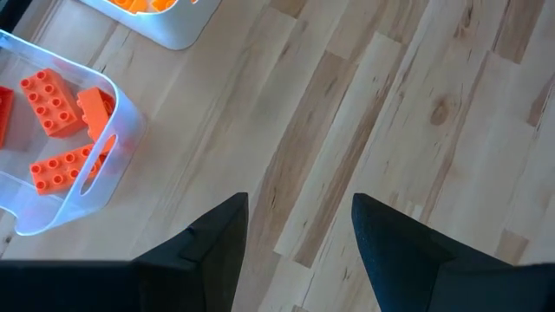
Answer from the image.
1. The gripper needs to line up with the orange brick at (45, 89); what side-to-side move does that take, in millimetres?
For the orange brick at (45, 89): 239 millimetres left.
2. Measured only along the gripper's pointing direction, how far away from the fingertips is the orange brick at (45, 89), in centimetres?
The orange brick at (45, 89): 18.1 centimetres.
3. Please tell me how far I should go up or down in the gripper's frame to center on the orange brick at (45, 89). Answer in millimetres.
Shift 26 millimetres up.
